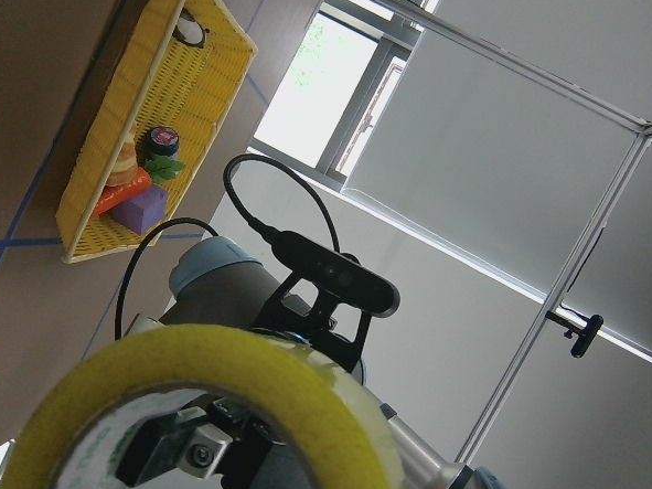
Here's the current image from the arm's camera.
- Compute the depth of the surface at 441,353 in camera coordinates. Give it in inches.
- Approx. 100.1 inches.
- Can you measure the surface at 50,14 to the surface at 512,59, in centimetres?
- Approx. 115.1 centimetres.
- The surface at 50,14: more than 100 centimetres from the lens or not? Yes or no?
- No.
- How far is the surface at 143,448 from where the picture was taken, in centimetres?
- Approx. 16.8 centimetres.
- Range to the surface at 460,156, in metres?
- Approx. 2.561 metres.
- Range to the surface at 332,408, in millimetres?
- Approx. 137 millimetres.
